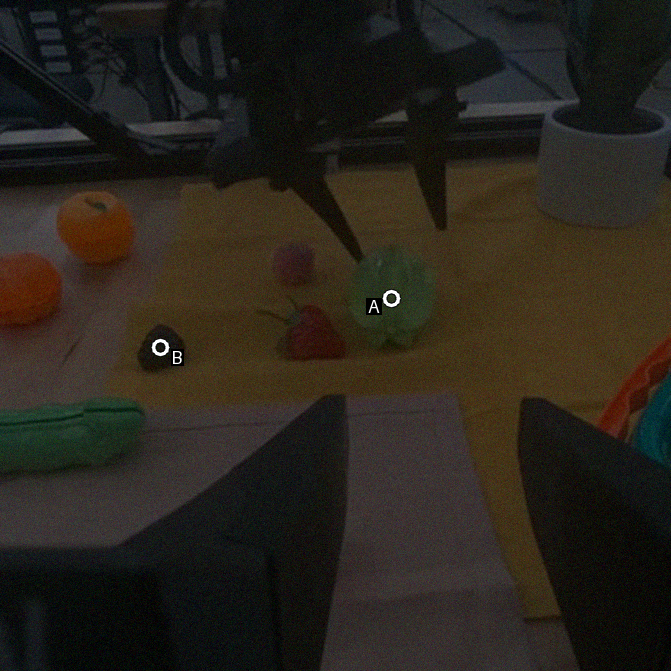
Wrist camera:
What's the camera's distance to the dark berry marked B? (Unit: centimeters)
35.5
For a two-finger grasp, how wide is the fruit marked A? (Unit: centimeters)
5.5
